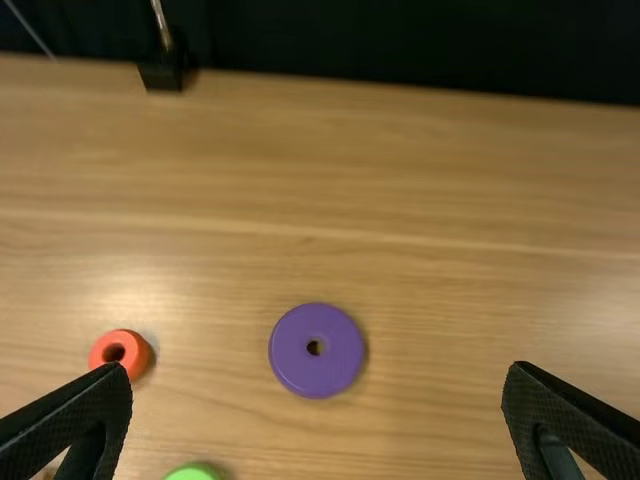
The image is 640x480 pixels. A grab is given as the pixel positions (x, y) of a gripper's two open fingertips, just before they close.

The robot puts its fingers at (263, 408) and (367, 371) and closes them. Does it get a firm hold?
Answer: No

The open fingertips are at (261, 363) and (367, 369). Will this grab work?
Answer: Yes

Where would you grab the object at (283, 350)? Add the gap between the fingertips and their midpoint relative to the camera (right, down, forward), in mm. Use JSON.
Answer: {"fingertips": [[263, 341], [368, 363]], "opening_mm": 90, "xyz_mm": [2, 93, 325]}

